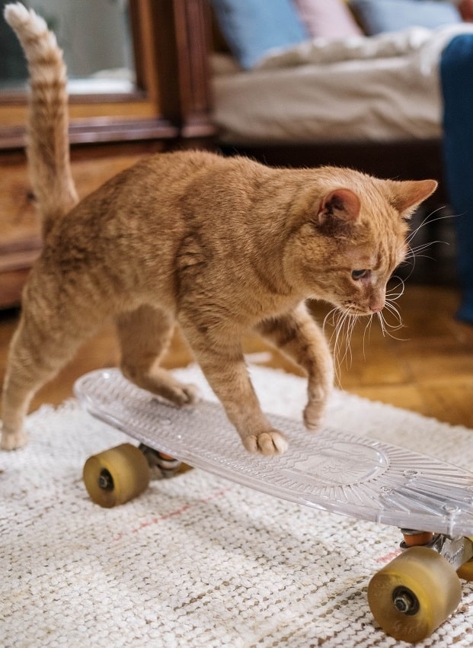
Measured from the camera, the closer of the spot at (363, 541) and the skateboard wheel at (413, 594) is the skateboard wheel at (413, 594).
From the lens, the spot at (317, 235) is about 77.0 cm away.
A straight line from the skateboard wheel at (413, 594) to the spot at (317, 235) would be 26.1 cm long.
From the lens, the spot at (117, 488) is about 85.1 cm away.
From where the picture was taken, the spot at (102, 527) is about 83.7 cm away.
